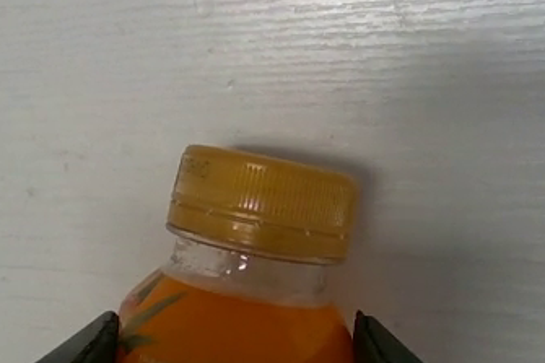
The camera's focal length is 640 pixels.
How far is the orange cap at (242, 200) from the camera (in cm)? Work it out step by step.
Physical size: about 3.8 cm
Endpoints: (175, 187), (352, 223)
Size in pixels = sqrt((352 - 175)^2 + (223 - 187)^2) = 181 px
Distance from the camera = focal length * physical size / size in pixels = 640 * 3.8 / 181 = 13.4 cm
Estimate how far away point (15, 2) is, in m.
0.163
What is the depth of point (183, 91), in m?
0.159
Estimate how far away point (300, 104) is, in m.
0.153
